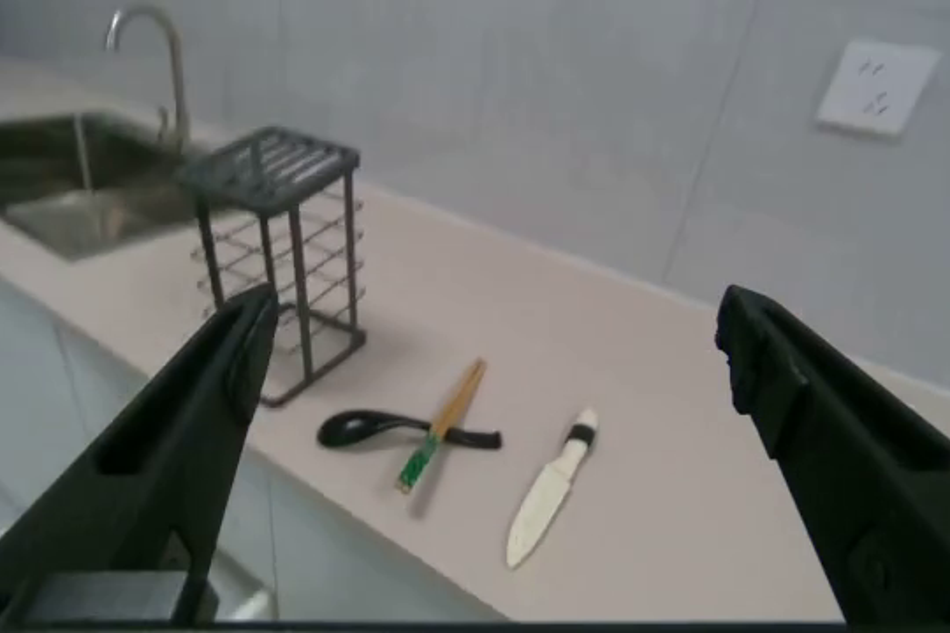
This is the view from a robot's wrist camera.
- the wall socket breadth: 9.6 cm
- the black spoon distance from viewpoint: 50.3 cm
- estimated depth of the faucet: 106.8 cm
